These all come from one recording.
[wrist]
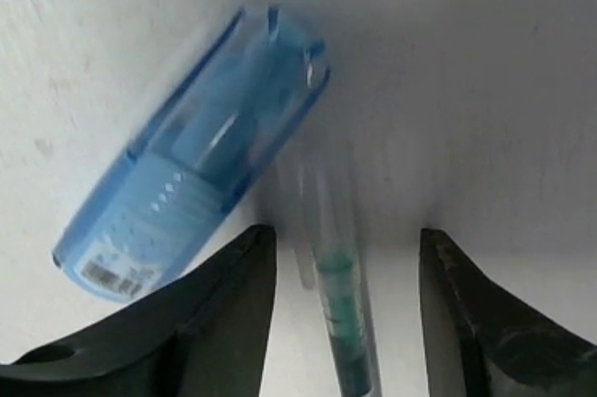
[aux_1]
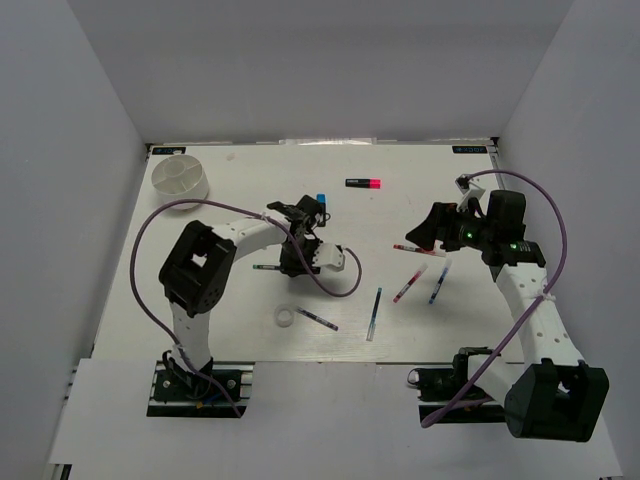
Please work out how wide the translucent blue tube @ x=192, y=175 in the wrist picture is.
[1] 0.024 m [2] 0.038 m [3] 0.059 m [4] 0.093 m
[1]
